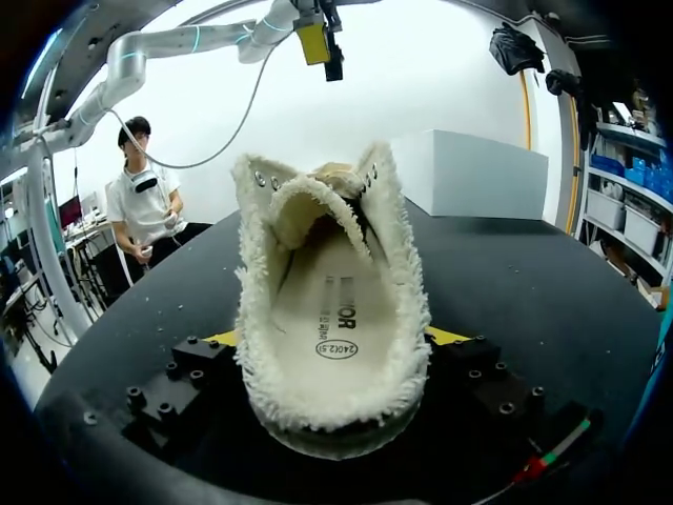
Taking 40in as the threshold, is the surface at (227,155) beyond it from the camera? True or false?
true
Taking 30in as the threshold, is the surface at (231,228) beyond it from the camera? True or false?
false
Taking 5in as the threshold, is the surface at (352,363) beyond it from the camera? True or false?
false
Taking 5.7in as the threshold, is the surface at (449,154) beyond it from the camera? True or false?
true
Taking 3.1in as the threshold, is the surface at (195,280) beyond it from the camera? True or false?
true
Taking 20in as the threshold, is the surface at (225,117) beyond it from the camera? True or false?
true
